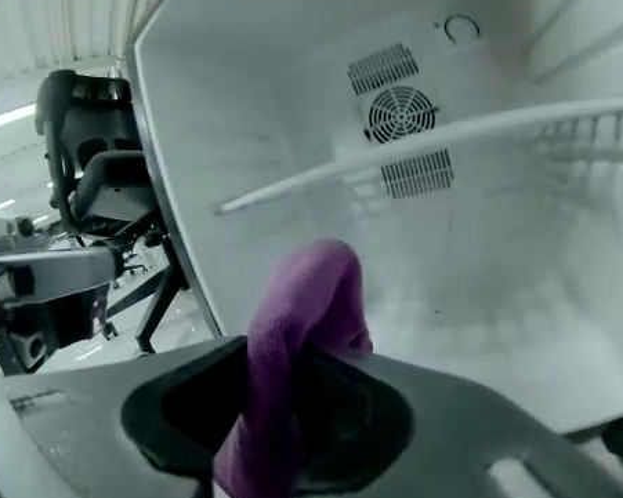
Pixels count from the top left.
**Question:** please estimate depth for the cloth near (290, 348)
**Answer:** 91 mm or so.

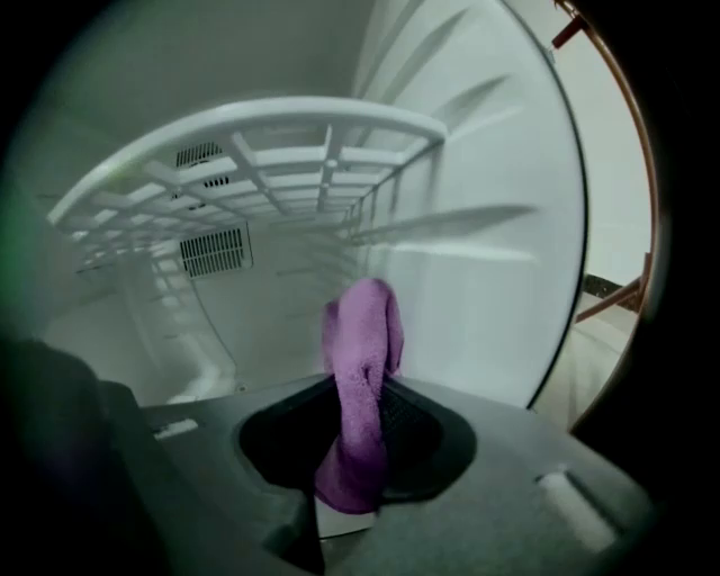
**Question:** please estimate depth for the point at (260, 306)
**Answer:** 187 mm or so.

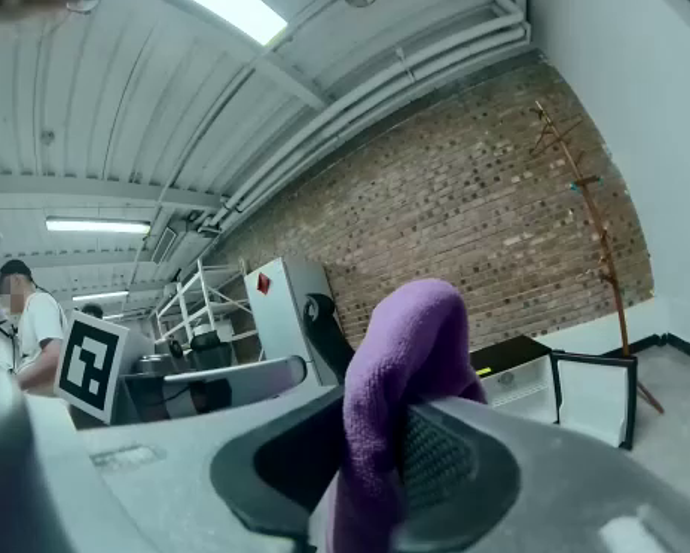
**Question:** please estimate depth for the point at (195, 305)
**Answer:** 3530 mm or so.

